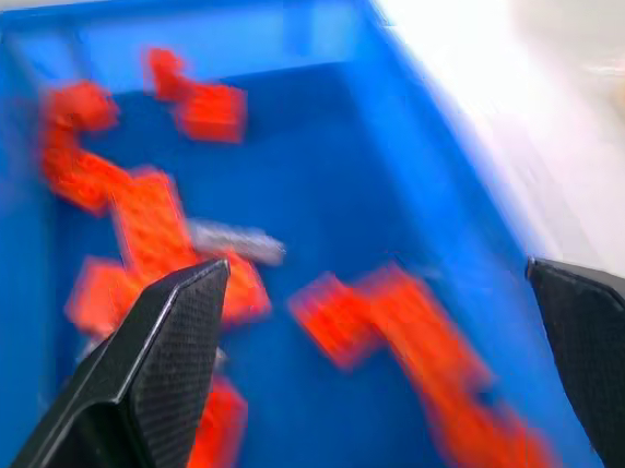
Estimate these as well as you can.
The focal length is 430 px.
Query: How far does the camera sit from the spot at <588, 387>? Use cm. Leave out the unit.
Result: 7.6
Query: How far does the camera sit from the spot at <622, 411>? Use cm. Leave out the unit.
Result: 6.7
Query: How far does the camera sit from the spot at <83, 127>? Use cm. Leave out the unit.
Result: 24.1
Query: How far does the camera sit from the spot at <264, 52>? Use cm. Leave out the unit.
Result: 27.2
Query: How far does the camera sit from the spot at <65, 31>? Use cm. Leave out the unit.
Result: 23.3
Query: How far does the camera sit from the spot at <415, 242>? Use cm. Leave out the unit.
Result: 22.2
